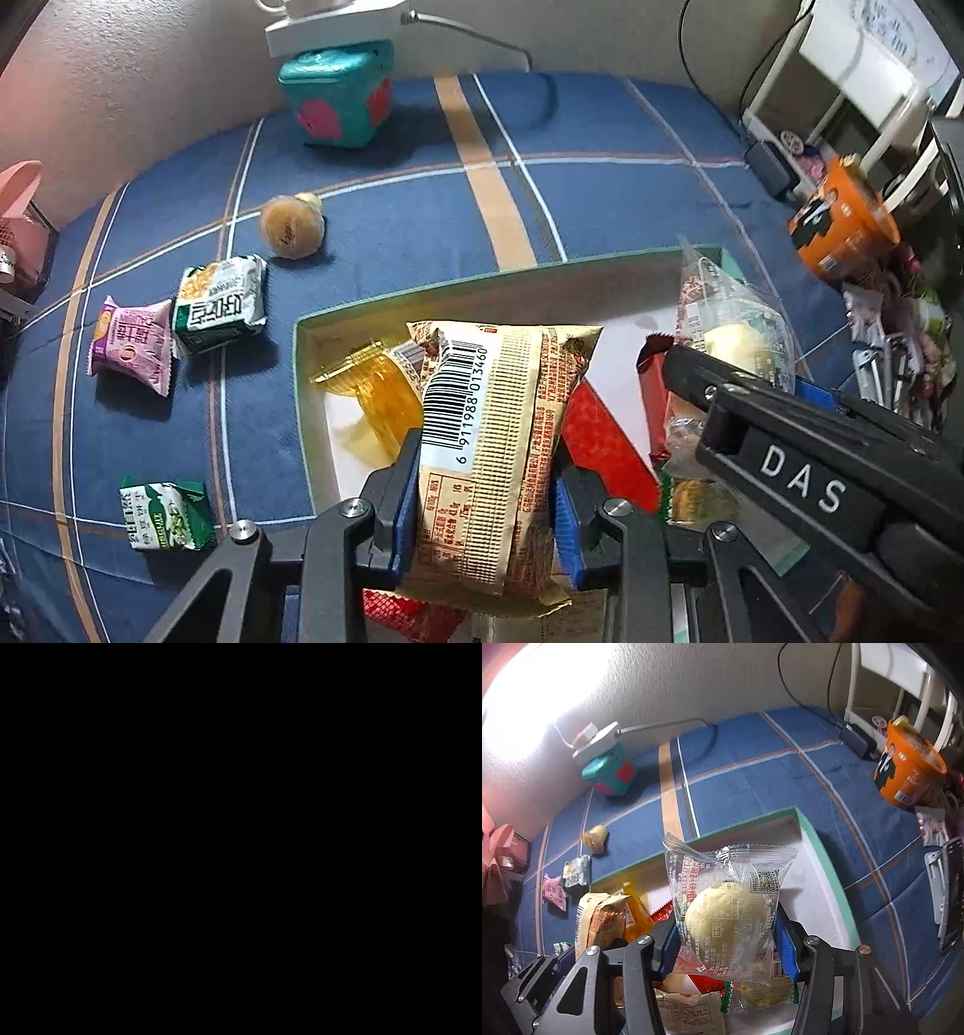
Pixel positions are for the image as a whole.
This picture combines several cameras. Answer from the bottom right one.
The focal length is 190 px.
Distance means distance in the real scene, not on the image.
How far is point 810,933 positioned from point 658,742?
0.436m

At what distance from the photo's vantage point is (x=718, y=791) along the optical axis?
0.831 feet

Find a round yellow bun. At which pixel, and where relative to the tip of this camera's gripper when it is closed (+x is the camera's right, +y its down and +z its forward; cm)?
(728, 912), offset (0.1, -0.7, -3.4)

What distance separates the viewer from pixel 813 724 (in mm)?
282

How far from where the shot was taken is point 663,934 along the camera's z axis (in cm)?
8.7

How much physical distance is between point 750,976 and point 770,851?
8.3cm

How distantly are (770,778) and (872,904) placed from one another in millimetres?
214

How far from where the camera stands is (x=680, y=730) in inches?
12.84

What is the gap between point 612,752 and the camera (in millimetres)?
237

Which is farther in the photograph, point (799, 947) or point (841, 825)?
point (841, 825)

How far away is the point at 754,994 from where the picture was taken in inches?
5.10

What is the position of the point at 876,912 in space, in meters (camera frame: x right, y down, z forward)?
(0.175, 0.067, 0.153)

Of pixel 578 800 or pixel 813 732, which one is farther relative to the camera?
pixel 578 800

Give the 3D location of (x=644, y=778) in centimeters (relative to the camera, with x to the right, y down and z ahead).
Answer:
(-15.0, -14.3, 30.5)

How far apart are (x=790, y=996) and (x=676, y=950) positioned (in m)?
0.126

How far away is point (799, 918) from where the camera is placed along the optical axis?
174mm

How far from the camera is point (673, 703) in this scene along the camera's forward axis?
0.265 meters

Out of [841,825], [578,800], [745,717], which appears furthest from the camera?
[578,800]
